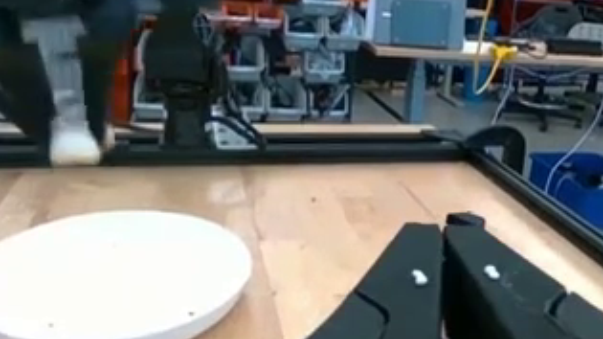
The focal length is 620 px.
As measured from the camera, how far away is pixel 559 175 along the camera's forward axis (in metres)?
2.81

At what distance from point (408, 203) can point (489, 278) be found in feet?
2.01

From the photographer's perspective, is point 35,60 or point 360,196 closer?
point 35,60

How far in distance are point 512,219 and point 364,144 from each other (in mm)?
254

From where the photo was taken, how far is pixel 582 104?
12.600 ft

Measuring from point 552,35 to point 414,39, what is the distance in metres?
0.93

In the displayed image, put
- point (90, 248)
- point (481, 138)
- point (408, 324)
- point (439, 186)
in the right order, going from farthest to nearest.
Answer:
point (481, 138), point (439, 186), point (90, 248), point (408, 324)

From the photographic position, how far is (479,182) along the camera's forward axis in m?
0.75

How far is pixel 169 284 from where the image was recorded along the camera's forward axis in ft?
1.59

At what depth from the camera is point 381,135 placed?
88.0 centimetres

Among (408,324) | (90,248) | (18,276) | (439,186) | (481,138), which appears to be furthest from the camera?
(481,138)

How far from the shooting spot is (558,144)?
3388 mm

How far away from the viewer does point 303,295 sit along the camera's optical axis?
19.40 inches

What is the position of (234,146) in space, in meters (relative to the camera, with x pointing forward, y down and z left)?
(0.790, -0.030, 0.080)

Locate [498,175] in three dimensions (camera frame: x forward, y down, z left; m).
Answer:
(0.751, 0.007, -0.248)

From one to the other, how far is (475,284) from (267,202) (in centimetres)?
60.1

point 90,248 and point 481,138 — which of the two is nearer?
point 90,248

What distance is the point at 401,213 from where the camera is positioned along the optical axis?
0.65 m

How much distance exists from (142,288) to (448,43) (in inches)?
81.92

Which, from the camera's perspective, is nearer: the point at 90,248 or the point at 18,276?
the point at 18,276

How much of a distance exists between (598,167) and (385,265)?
10.234 feet

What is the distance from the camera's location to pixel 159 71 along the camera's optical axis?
2.357 ft

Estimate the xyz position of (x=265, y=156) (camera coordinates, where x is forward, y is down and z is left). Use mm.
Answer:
(789, -18, 42)
